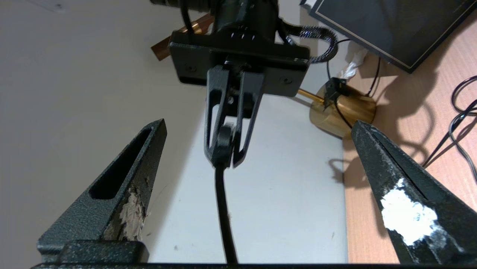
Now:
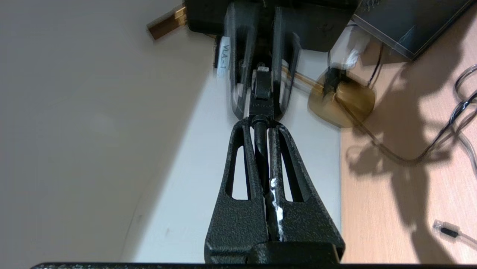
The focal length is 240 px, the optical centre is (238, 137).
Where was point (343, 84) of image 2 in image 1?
[342, 98]
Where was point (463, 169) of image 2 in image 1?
[464, 175]
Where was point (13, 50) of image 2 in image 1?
[27, 76]
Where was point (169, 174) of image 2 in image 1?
[176, 191]
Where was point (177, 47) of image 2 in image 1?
hidden
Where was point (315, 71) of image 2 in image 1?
[314, 84]
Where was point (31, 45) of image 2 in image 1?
[44, 70]
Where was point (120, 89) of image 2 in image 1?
[127, 109]
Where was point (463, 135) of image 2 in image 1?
[460, 143]
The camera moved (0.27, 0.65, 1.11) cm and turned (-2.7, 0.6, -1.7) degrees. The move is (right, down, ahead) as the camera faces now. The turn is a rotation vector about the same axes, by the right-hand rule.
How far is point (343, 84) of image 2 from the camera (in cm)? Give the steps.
Match in image 1: (342, 98)
Lens distortion: small
Corrected for the turn = (342, 98) rotated by (2.7, -0.6, 1.7) degrees = (341, 90)
Disparity in y = 90 - 84 = 6 px, too small to triangulate
Depth ≈ 49.9 cm
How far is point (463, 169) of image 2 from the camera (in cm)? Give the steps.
Match in image 1: (464, 175)
Lens distortion: too large to triangulate
Depth ≈ 32.6 cm
